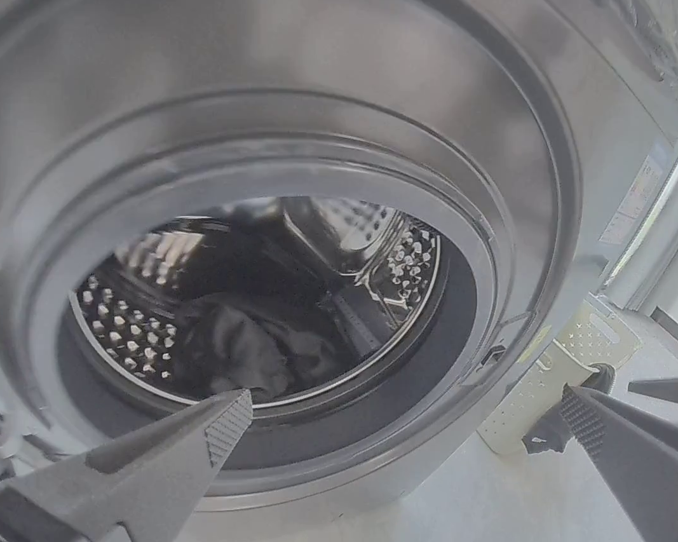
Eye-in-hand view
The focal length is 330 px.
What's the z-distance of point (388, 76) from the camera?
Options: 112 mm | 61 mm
112 mm
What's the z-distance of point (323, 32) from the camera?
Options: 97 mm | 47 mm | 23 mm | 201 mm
97 mm
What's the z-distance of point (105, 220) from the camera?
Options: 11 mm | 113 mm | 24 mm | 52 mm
113 mm
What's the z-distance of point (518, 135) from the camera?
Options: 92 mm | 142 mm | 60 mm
142 mm
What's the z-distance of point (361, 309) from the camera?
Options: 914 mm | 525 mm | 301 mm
525 mm
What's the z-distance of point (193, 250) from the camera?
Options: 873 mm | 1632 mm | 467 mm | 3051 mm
467 mm
